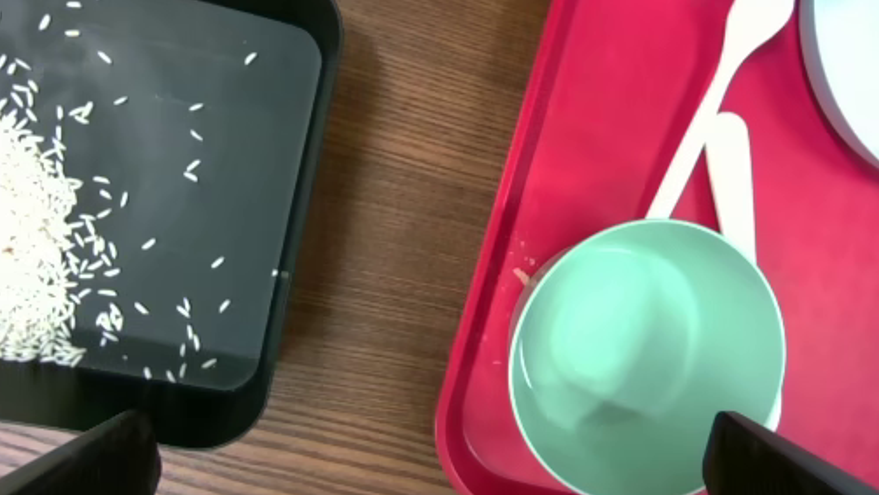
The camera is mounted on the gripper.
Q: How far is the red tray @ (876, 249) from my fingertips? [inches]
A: 12.1 in.
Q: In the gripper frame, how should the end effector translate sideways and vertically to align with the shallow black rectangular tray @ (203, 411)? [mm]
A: Left 98 mm, down 98 mm.
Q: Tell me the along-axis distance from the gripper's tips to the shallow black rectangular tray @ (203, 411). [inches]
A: 4.4 in.
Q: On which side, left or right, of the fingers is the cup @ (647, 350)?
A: Right.
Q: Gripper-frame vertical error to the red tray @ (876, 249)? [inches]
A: Down 2.5 in.
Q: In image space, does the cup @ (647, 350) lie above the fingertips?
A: Yes.
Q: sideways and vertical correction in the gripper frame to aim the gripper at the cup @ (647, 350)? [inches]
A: Right 4.1 in, down 3.8 in.
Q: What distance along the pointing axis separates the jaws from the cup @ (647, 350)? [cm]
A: 15.3 cm.
